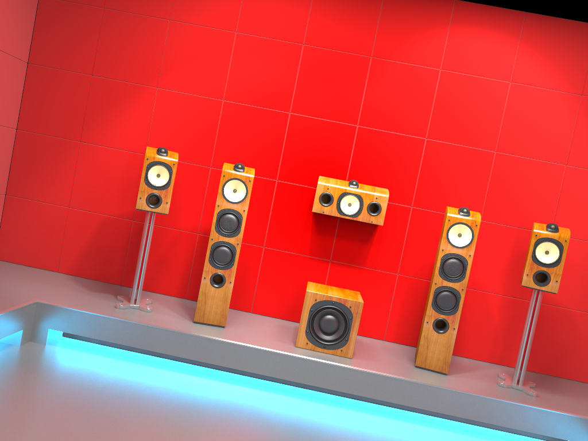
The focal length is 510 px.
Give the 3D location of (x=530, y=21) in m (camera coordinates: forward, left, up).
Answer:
(3.59, -1.67, 1.40)

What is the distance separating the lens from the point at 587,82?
3578 millimetres

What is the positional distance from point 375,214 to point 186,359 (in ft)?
5.10

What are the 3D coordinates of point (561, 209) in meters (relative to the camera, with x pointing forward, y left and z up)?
(3.62, -1.91, 0.08)

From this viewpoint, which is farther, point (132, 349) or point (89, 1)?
point (89, 1)

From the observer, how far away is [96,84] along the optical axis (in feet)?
12.4

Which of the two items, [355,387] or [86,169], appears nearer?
[355,387]

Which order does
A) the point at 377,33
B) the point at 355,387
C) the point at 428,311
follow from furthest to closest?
the point at 377,33
the point at 428,311
the point at 355,387

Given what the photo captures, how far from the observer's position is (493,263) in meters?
3.66

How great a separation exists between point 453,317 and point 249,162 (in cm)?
177

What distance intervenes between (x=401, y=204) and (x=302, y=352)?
4.34 feet

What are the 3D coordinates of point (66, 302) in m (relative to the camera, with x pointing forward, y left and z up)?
(3.14, 1.40, -0.51)

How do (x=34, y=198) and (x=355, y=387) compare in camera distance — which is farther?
(x=34, y=198)

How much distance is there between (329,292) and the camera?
3210mm

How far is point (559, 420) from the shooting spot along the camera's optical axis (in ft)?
9.51

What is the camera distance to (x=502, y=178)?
364cm

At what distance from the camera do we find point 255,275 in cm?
376

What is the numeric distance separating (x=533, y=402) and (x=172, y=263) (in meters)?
2.56

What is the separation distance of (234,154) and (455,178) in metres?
1.61

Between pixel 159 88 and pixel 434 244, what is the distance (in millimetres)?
2316

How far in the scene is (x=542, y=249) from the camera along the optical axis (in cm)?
313

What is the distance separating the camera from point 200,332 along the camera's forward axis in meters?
3.07

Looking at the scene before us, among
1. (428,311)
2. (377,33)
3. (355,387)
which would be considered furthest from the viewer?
(377,33)
